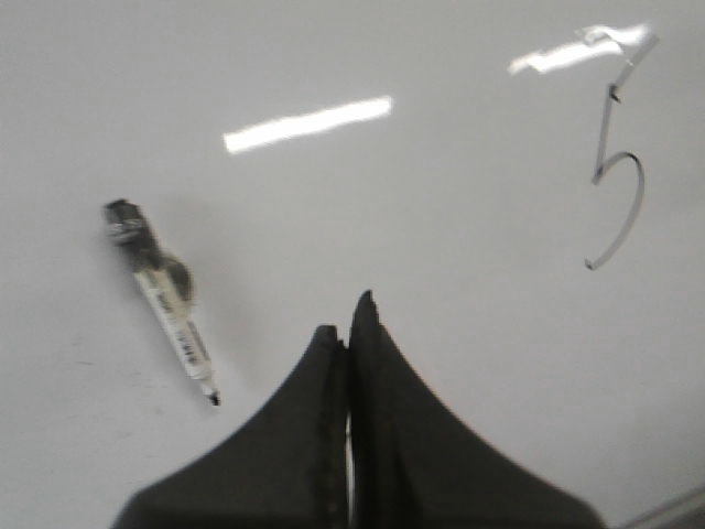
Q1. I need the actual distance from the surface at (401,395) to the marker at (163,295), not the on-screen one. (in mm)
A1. Roughly 261 mm

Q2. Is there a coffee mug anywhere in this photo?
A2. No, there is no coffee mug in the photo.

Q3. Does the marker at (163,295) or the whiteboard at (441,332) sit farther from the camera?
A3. The whiteboard

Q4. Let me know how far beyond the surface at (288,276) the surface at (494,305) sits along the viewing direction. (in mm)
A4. Roughly 72 mm

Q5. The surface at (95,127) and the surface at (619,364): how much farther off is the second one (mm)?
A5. Roughly 191 mm

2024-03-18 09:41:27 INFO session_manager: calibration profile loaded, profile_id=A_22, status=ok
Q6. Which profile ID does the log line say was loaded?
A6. The log line gives the profile ID as A_22.

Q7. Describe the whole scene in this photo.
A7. A dark gripper points in from the bottom edge toward a smooth, pale surface with bright light reflections on it. A white and black pen-like object is on the left, and a dark hand-drawn mark resembling the number 5 is at the upper right.

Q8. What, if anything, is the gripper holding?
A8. The gripper does not appear to be holding anything.

